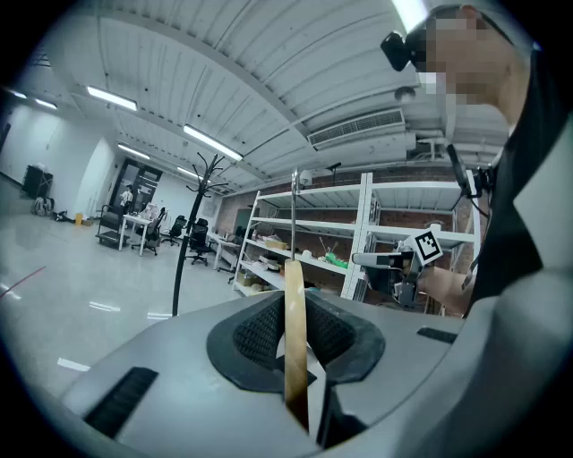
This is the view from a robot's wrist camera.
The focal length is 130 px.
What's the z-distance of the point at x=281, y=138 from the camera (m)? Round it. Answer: The point at x=281, y=138 sits 2.20 m from the camera.
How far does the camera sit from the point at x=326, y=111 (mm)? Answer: Looking through the camera, the point at x=326, y=111 is about 1443 mm away.
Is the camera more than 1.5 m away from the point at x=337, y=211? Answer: Yep.
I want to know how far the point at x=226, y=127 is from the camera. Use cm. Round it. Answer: The camera is separated from the point at x=226, y=127 by 209 cm.
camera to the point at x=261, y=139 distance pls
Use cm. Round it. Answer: The depth of the point at x=261, y=139 is 230 cm.
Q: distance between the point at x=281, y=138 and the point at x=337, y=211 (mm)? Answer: From the point at x=281, y=138 to the point at x=337, y=211 it is 1649 mm.
